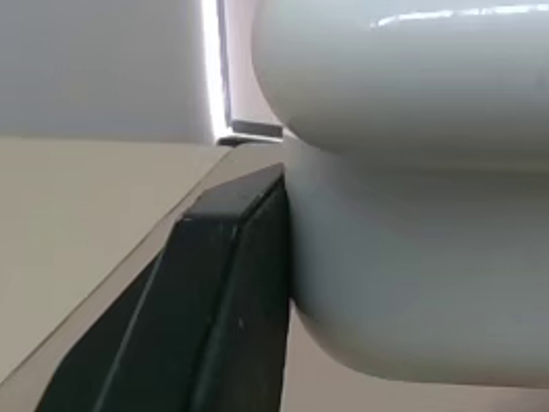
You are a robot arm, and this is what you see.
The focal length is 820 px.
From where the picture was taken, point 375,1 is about 7.7 centimeters away.
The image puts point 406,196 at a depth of 8.8 centimeters.
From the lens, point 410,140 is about 7.9 centimeters away.
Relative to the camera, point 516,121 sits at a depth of 7.5 centimeters.
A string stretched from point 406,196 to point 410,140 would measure 1.1 centimeters.
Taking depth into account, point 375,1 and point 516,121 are 1.8 centimeters apart.
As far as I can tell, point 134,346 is 6.9 centimeters from the camera.
